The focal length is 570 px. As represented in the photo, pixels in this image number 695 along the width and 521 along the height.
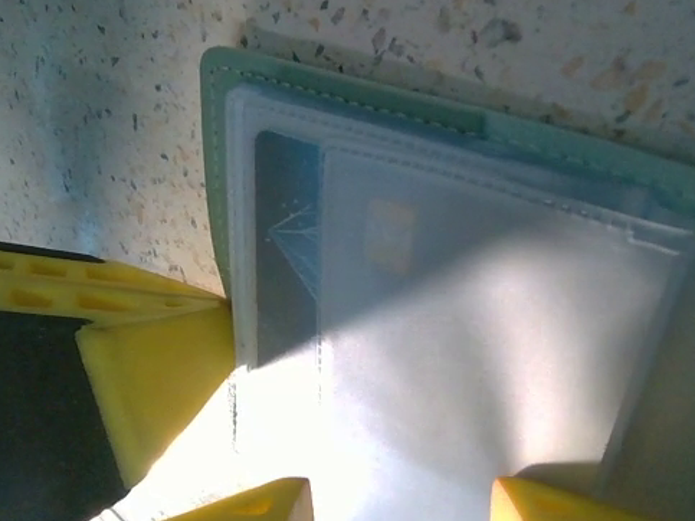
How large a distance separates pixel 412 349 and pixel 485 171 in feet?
0.106

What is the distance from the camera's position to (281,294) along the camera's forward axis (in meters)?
0.109

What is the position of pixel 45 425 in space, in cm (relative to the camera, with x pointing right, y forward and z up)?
(-5.3, 10.0, -2.9)

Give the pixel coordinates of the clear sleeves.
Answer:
(492, 305)

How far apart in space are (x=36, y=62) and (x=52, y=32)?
0.016 meters

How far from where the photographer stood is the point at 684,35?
0.204 ft

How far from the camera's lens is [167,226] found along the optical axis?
15.0 centimetres

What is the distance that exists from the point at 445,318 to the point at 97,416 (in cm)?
6.6

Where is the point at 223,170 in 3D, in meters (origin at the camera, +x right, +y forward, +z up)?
(-0.025, 0.117, 0.018)

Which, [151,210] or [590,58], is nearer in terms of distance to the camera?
[590,58]

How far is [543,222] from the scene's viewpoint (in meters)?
0.071

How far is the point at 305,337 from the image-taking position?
0.109m

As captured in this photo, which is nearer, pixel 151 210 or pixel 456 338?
pixel 456 338

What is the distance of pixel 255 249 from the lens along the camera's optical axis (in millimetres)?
108

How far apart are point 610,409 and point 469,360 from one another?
0.070ft

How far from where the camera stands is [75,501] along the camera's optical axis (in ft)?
0.345

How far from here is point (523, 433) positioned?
8.2 cm

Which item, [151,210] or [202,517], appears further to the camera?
[151,210]
